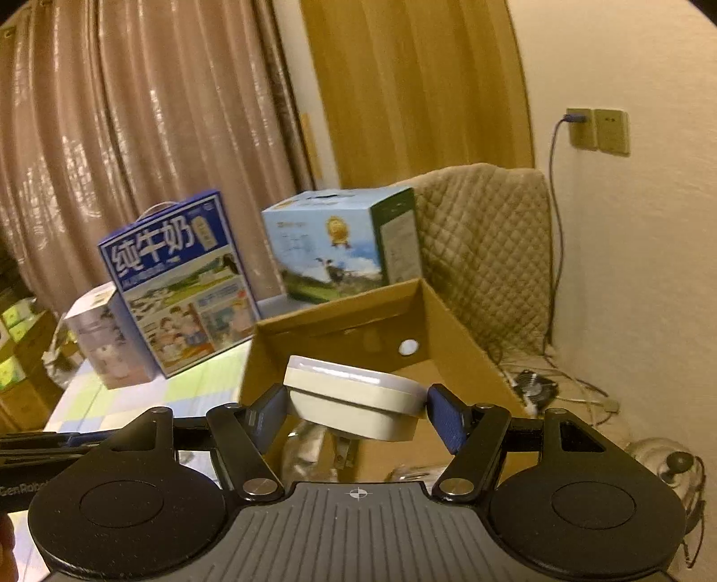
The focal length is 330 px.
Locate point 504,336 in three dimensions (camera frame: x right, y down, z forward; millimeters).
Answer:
(384, 71, 821)

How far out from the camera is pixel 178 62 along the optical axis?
104.3 centimetres

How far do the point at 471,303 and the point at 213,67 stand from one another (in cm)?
141.4

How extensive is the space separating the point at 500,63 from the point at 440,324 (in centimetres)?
68.2

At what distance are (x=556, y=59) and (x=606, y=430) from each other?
840 millimetres

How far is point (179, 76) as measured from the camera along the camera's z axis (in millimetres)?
1081

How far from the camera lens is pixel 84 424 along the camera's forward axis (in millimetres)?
458

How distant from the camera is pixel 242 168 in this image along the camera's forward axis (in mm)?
1313

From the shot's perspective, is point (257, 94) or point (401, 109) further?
point (257, 94)

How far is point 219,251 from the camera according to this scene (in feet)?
1.720

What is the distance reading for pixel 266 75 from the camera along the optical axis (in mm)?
1130

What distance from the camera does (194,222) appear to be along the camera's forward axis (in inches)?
19.08

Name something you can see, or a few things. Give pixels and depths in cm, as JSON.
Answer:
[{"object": "quilted chair", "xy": [484, 260], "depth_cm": 73.4}, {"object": "white plug-in adapter", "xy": [356, 396], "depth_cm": 12.1}]

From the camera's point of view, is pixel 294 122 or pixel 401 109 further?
pixel 294 122

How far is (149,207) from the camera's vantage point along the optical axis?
50.29 inches

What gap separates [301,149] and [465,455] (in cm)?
146.6

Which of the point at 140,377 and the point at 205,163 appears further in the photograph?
the point at 205,163

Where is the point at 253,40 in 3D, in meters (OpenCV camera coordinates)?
(-0.444, -1.143, 1.032)
